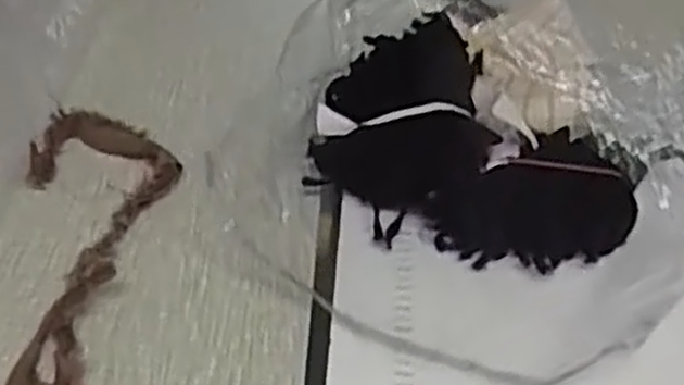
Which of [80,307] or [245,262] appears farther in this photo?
[245,262]

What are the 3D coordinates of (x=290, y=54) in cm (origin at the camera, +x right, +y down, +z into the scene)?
(-2.1, -5.5, 34.2)

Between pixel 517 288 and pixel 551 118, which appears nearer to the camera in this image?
pixel 517 288

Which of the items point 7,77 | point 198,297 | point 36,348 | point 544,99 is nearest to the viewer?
point 36,348

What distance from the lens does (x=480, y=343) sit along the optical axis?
0.320m

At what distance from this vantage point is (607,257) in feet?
1.144

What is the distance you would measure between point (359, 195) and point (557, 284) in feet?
0.281

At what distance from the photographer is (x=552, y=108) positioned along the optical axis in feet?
1.240

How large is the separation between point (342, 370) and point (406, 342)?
2.6cm

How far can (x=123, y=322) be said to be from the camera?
321mm

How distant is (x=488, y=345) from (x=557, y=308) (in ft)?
0.099

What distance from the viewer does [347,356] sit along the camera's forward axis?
0.316m

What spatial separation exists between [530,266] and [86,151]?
0.202 m

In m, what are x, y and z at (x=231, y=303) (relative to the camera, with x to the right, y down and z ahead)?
(-0.043, 0.043, 0.330)

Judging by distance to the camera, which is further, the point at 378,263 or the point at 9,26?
the point at 9,26

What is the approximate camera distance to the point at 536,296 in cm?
33.4

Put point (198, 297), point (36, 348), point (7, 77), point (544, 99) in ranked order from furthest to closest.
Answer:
point (7, 77)
point (544, 99)
point (198, 297)
point (36, 348)

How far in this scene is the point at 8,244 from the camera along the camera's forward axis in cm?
34.1

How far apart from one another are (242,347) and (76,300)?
64mm

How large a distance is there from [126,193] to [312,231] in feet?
0.278

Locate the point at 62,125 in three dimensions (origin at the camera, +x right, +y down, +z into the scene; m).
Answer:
(-0.130, -0.031, 0.382)

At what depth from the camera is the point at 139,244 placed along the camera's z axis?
0.349 meters

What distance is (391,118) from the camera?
0.356m
